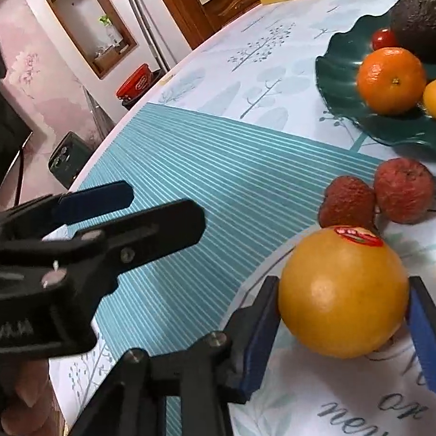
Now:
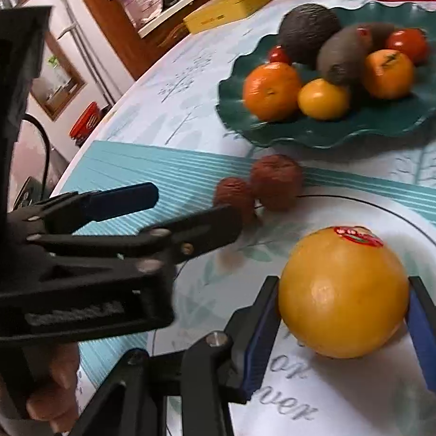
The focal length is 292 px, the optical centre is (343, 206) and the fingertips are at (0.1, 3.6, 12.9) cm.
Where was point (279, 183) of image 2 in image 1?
[413, 194]
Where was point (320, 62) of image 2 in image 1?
out of view
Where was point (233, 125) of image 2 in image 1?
[344, 112]
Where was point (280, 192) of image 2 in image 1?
[413, 204]
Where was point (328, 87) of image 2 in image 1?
out of view
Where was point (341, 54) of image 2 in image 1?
out of view
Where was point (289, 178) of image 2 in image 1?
[424, 189]
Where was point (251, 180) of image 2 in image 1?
[376, 184]
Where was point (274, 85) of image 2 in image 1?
[399, 74]
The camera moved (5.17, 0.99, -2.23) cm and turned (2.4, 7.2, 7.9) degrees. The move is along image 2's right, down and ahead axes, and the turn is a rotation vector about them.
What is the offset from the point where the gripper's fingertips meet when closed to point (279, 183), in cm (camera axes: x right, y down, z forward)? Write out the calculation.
In image 1: (413, 194)
Lens distortion: small
With the camera's turn undone = (413, 194) rotated by (-2.4, -7.2, -7.9) degrees = (374, 200)
Parallax in x = 374 − 279 = 95 px
Pixels from centre = 374 − 343 = 31 px
Depth = (focal length × move right − pixels from centre × move ahead) ÷ parallax = (292 × 5.17 − 31 × (-2.23)) ÷ 95 = (1509.64 − (-69.13)) ÷ 95 = 1578.77 ÷ 95 = 16.6 cm
Right of the camera = (x − centre x) × depth ÷ focal length = (279 − 343) × 16.6 ÷ 292 = -3.6 cm
Down from the camera = (y − centre y) × depth ÷ focal length = (183 − 206) × 16.6 ÷ 292 = -1.3 cm
From the fingertips = (right, down, depth) − fingertips = (-3.6, -1.3, 16.6) − (0.1, 3.6, 12.9) = (-3.7, -4.9, 3.7) cm
Between the fingers? no
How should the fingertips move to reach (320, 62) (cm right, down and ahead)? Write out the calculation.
In image 1: out of view, so can't triangulate
Depth by eye ≈ 17.0 cm
Right of the camera ≈ -1.4 cm
Down from the camera ≈ -9.2 cm
From the fingertips = (right, down, depth) − fingertips = (-1.4, -9.2, 17.0) − (0.1, 3.6, 12.9) = (-1.5, -12.8, 4.1) cm
Between the fingers? no
